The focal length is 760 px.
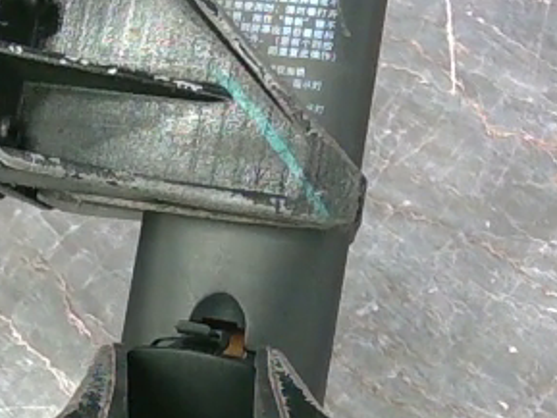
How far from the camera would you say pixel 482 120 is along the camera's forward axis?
0.40 metres

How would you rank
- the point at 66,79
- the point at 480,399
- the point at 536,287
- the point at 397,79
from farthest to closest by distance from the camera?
the point at 397,79 → the point at 536,287 → the point at 480,399 → the point at 66,79

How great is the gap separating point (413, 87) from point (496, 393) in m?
0.16

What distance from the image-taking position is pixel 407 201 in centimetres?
38.2

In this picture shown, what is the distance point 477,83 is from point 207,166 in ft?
0.98

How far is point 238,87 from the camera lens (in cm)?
14.3

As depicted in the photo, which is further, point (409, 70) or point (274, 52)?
point (409, 70)

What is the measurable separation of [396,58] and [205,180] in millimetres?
296

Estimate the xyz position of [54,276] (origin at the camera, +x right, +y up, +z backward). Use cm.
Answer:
(-11.1, -3.3, -36.5)

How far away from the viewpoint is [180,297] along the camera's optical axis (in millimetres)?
148

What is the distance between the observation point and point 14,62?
145 millimetres

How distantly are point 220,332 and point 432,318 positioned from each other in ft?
0.74

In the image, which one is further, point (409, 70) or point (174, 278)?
point (409, 70)

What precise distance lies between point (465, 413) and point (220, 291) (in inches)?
8.81

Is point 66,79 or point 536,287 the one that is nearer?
point 66,79

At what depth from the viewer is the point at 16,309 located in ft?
1.17

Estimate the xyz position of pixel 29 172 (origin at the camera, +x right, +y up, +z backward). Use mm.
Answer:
(-48, 7, -143)

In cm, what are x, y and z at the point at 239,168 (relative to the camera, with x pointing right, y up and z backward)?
(-0.7, 0.7, -14.3)

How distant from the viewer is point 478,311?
357 millimetres

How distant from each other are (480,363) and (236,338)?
226 mm

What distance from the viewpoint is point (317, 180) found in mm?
144

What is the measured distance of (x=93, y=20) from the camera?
0.15 metres

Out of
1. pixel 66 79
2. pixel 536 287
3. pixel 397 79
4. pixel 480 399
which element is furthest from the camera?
pixel 397 79
